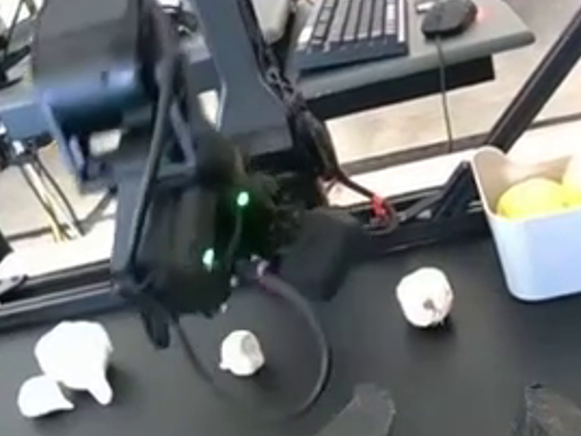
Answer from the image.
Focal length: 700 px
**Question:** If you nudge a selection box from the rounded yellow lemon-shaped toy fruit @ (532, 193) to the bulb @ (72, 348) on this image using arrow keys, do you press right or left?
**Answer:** left

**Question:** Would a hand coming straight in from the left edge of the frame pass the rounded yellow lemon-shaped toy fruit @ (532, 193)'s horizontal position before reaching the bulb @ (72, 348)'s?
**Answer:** no

